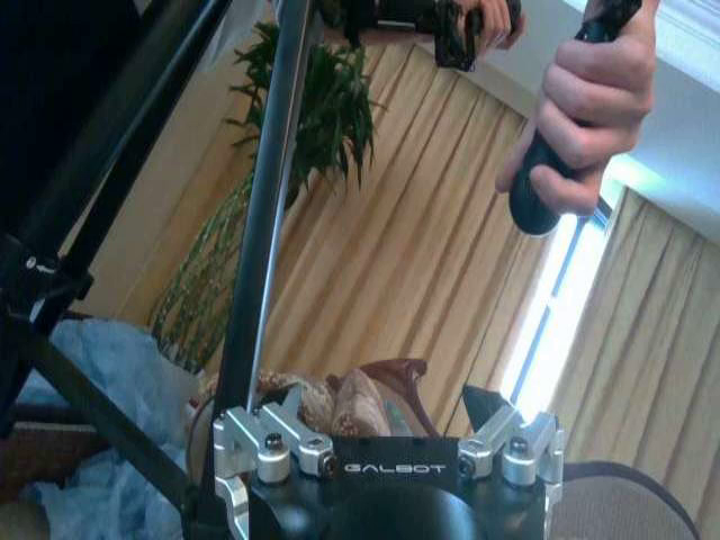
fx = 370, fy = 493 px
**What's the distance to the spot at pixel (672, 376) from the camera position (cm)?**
224.6

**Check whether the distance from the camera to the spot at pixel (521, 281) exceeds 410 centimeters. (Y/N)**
N

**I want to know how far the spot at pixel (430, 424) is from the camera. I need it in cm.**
163.2

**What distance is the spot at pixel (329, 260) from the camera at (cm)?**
234.7

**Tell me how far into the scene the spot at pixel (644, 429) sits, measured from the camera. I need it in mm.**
2202

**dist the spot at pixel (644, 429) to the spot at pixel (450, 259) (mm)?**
1385

